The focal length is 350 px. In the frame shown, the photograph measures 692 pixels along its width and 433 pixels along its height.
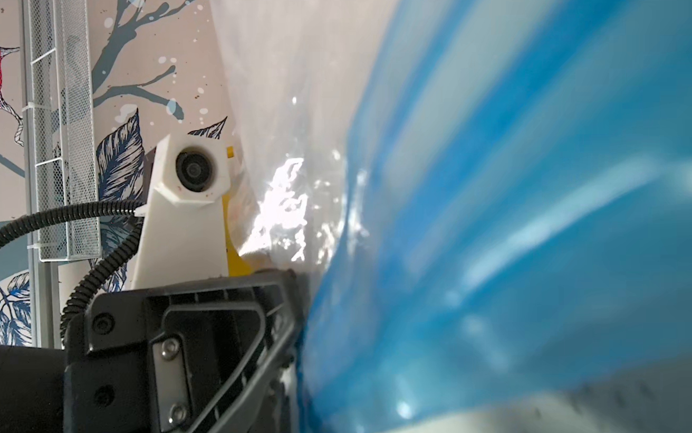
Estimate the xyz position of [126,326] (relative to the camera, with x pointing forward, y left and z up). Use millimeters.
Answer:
(132, 86, -40)

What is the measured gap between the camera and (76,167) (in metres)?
0.530

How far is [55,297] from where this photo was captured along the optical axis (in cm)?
53.5

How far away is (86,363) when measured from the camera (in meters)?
0.126

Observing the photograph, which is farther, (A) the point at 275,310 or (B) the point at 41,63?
(B) the point at 41,63

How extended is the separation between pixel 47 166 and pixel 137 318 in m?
0.568

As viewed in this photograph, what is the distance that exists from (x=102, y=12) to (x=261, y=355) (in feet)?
2.534

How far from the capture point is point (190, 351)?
130 mm

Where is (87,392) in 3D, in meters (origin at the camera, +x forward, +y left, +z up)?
(0.123, 0.096, -0.060)

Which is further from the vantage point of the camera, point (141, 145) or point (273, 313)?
point (141, 145)

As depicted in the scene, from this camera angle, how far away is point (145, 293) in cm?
13.8

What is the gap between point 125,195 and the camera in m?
0.610

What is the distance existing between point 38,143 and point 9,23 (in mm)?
240

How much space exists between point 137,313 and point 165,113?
0.607 m

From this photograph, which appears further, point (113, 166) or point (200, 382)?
point (113, 166)

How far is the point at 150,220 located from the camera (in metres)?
0.155

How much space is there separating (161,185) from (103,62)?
634 mm

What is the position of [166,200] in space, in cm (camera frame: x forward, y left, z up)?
(15.8, 8.5, 0.7)

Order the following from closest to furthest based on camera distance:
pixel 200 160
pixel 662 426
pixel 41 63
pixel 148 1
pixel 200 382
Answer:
pixel 662 426
pixel 200 382
pixel 200 160
pixel 41 63
pixel 148 1

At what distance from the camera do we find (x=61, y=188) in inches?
20.80

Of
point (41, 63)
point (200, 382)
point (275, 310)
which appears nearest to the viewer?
point (275, 310)

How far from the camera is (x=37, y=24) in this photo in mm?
512
